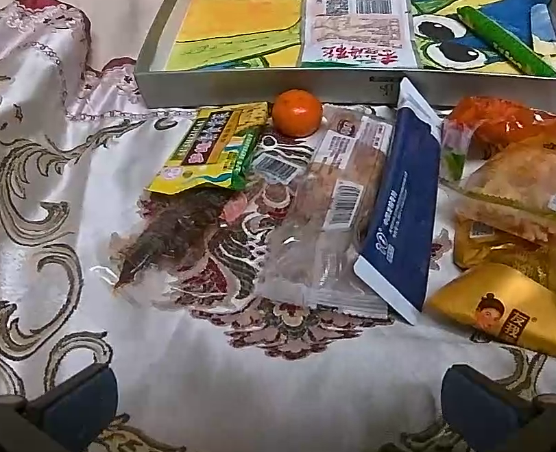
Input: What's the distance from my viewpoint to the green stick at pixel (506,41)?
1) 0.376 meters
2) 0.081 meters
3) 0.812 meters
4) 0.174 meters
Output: 1)
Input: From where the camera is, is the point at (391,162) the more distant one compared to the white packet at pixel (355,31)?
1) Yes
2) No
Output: 2)
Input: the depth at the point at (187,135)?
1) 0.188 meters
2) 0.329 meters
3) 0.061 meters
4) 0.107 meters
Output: 2)
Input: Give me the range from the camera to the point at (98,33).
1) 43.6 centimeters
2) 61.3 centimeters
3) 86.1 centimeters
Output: 1)
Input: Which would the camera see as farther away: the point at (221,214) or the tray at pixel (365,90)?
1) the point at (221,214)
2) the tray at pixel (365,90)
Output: 2)
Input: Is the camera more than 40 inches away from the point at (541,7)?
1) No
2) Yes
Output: 1)
